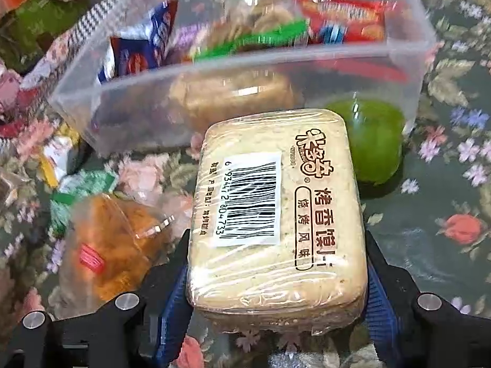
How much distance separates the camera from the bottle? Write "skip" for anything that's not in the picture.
skip
